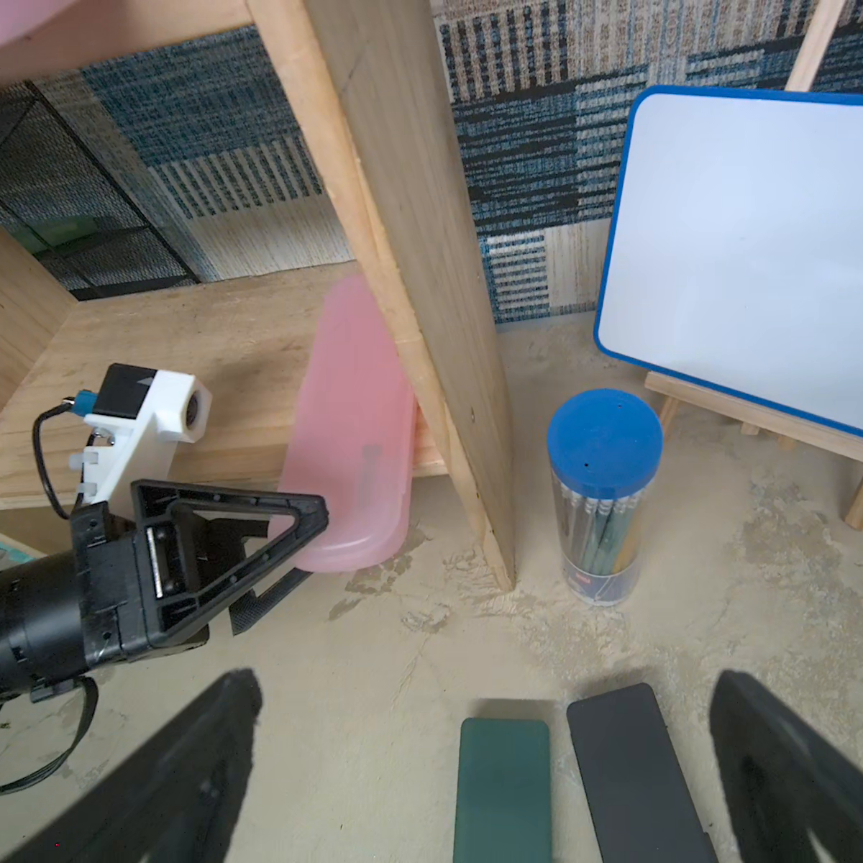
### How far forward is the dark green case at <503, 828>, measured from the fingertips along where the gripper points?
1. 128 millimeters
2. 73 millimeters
1

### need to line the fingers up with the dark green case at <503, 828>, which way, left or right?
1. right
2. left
1

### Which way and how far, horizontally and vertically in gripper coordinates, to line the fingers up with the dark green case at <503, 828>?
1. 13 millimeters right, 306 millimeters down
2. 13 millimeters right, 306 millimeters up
1

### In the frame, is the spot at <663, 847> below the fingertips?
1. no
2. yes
2

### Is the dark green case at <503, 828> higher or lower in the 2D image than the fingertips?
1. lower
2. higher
1

